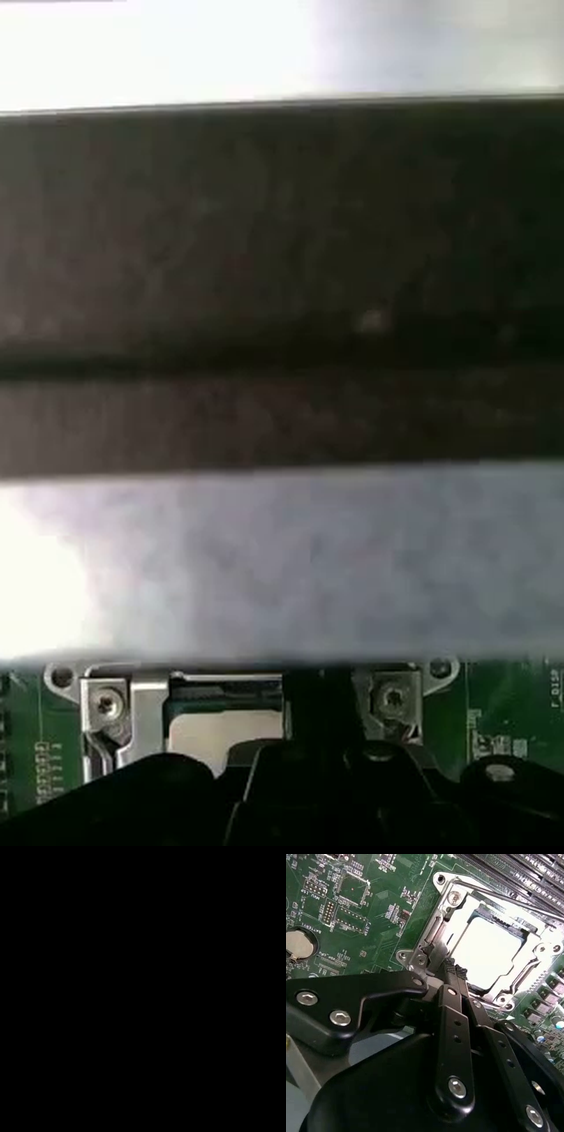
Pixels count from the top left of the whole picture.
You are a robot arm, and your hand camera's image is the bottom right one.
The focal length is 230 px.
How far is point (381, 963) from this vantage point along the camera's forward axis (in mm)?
167

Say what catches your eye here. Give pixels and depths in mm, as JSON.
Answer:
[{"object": "cpu", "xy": [489, 949], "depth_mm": 151}]

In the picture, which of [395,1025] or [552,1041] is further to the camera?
[552,1041]

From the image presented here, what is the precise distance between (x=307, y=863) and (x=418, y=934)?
0.077m

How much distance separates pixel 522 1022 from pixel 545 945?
70 millimetres

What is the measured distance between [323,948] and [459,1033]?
122 mm

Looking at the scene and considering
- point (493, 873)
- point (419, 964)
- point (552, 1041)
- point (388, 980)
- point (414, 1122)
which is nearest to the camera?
point (414, 1122)

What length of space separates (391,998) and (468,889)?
0.086 meters

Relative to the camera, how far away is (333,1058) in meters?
0.071

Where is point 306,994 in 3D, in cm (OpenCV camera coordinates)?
(-3.9, 0.0, 7.6)

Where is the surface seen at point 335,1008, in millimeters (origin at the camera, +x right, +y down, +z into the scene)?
(-29, 5, 76)

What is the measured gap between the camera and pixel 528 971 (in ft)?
0.538

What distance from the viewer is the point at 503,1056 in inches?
3.28

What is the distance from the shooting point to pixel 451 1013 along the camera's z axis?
96mm

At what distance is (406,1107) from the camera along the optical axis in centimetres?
6.0

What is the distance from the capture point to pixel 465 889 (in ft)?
0.452

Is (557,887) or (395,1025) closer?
(395,1025)

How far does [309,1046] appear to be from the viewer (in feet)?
0.232
